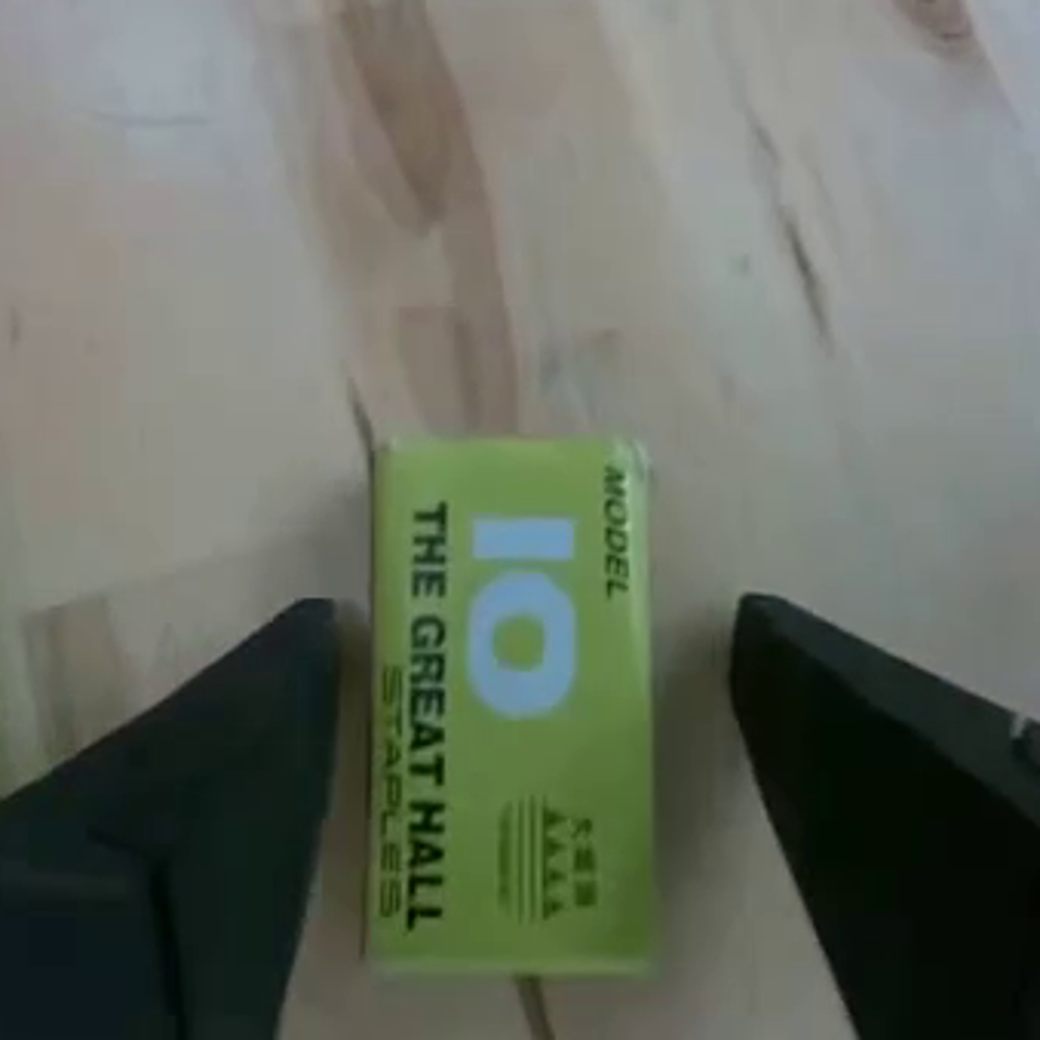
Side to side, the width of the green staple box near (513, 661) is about 2.7 centimeters.
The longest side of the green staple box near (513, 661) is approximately 5.1 centimeters.
